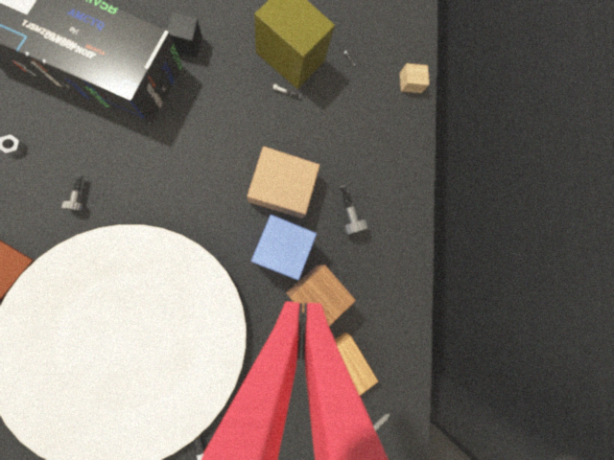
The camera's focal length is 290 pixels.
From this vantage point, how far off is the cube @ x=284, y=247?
The distance between the lens and the cube @ x=284, y=247 is 32.7 centimetres.
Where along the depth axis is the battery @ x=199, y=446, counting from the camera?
The battery @ x=199, y=446 lies at roughly 33.1 centimetres from the camera.
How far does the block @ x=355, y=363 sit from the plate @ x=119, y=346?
Measured in 3D, the distance from the plate @ x=119, y=346 to the block @ x=355, y=363 is 27.7 centimetres.
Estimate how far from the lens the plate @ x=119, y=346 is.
Judging by eye, the plate @ x=119, y=346 is 33.7 centimetres from the camera.
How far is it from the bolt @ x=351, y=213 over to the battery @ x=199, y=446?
Taking depth into account, the bolt @ x=351, y=213 and the battery @ x=199, y=446 are 32.6 centimetres apart.
